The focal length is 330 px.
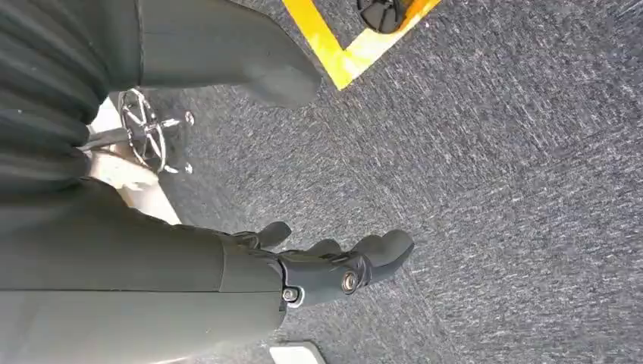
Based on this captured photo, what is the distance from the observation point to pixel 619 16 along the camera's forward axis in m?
0.45

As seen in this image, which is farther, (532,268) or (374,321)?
(374,321)

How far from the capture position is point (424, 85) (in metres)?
0.64

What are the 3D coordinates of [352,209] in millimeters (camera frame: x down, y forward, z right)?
(66, 859, 81)

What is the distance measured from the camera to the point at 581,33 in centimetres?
47.7

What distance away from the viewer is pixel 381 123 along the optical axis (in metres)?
0.72

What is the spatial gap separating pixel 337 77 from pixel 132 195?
120.2 centimetres

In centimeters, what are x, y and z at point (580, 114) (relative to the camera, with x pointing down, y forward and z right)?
(-11.0, 50.9, 40.5)

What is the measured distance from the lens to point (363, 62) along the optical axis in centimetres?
70.1

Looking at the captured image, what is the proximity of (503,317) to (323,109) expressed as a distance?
0.62m

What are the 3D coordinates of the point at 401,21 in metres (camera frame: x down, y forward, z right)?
(-0.307, 0.615, 0.150)

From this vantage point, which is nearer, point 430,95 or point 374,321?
point 430,95

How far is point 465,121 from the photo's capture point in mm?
615

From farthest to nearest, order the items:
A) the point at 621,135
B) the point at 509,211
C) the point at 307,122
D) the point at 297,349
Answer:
1. the point at 297,349
2. the point at 307,122
3. the point at 509,211
4. the point at 621,135

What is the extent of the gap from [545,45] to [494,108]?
0.12m

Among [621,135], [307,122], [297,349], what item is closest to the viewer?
[621,135]

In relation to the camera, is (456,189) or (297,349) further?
(297,349)

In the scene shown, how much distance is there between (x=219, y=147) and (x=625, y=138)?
102.5 cm

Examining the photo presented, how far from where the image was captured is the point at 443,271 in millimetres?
757

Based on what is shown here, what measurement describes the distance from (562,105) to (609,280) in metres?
0.32

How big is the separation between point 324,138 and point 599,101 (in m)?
0.54

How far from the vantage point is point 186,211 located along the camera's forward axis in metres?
1.43

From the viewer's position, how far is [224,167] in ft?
3.75
